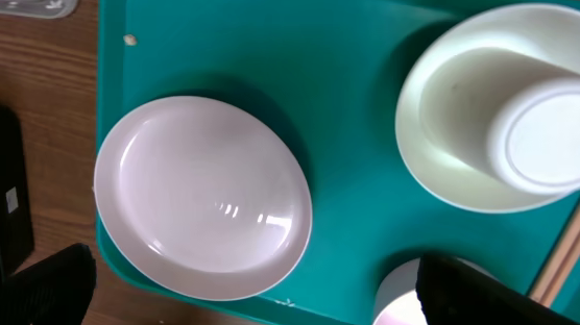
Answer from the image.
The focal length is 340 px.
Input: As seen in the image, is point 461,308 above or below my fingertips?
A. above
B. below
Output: B. below
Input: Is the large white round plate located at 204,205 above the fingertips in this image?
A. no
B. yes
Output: B. yes
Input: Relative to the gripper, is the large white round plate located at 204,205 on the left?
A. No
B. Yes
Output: B. Yes
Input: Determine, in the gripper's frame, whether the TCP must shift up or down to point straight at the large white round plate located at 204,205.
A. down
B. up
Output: A. down
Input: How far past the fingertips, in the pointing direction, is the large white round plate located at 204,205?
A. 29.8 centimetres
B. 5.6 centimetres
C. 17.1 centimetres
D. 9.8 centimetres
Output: C. 17.1 centimetres
